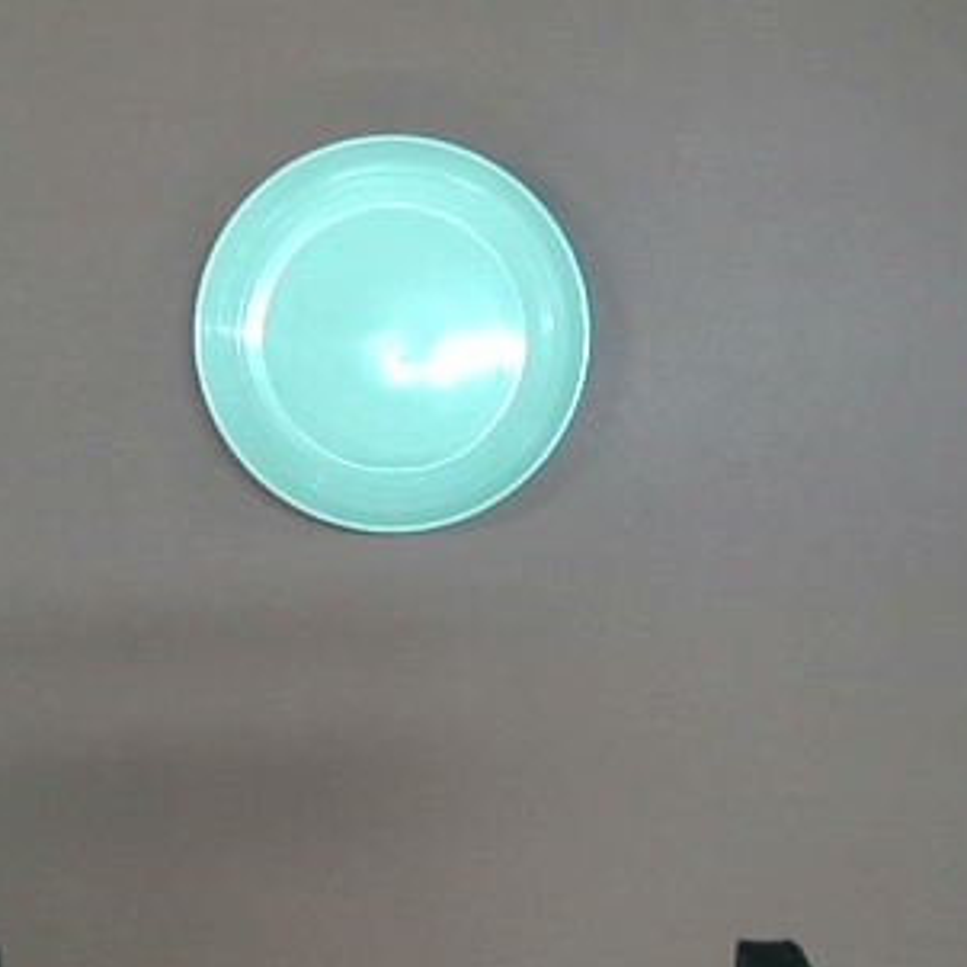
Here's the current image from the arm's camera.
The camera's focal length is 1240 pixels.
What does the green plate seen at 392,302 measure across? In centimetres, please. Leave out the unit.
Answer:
19.6
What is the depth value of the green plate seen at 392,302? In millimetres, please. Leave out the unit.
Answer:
638
